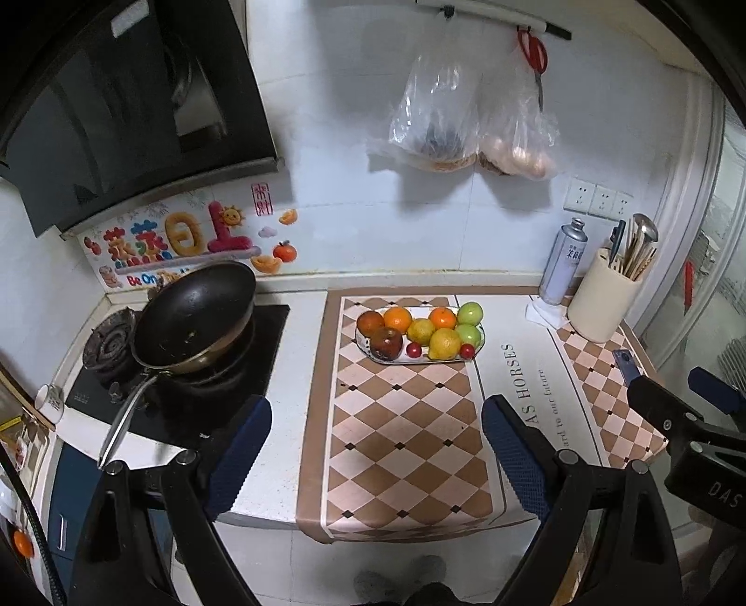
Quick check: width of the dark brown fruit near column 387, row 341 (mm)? 63mm
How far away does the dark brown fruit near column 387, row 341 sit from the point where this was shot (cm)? 53.5cm
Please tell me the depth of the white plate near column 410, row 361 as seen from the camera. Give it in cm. 56.1cm
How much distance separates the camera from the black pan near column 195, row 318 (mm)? 581mm
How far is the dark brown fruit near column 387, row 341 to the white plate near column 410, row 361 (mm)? 68mm
